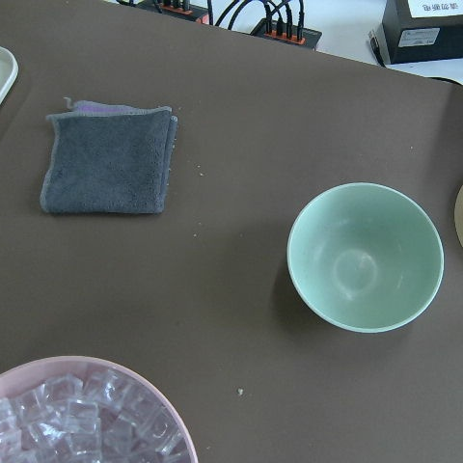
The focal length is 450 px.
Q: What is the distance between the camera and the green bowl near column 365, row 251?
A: Roughly 43.2 centimeters
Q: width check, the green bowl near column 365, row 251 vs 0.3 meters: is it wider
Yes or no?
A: No
